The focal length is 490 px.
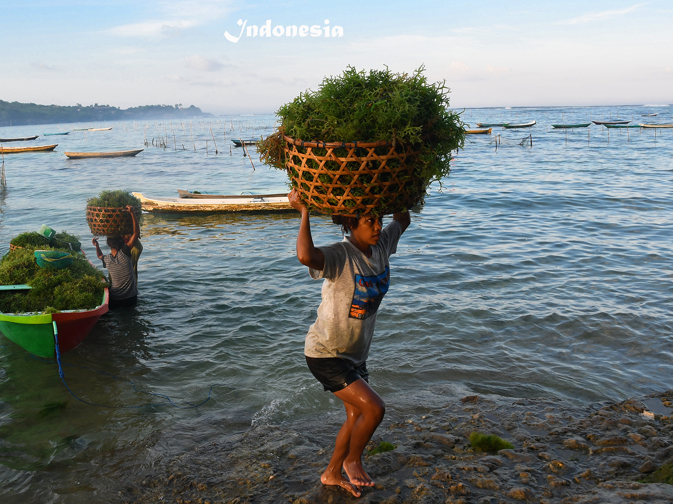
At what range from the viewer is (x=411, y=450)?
3.90 meters

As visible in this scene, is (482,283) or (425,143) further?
(482,283)

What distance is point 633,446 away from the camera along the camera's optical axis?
389 cm

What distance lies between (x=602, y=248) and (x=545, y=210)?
16.5 feet

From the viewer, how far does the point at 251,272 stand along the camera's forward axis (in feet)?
33.4

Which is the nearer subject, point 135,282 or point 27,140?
point 135,282

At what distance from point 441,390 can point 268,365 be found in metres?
2.13

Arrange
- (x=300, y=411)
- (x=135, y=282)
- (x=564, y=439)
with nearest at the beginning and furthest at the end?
(x=564, y=439), (x=300, y=411), (x=135, y=282)

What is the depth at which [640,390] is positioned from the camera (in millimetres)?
5367

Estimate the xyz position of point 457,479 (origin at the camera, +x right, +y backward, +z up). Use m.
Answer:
(0.81, -3.42, -1.54)

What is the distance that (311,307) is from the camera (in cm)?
817

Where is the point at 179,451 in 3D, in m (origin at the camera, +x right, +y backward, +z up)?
(-1.39, -4.27, -1.76)

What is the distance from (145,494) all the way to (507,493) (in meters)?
2.55

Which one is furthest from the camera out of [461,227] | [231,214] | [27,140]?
[27,140]

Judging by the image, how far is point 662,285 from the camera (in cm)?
857

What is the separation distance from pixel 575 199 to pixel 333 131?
54.5 feet

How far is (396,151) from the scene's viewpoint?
2.66 meters

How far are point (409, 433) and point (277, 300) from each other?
15.1 ft

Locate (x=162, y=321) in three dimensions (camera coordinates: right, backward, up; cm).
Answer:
(-274, -757, -110)

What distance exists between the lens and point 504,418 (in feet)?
14.7

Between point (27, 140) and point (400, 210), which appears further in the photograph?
point (27, 140)

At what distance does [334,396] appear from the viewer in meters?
5.35

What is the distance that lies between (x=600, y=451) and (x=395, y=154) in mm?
2855
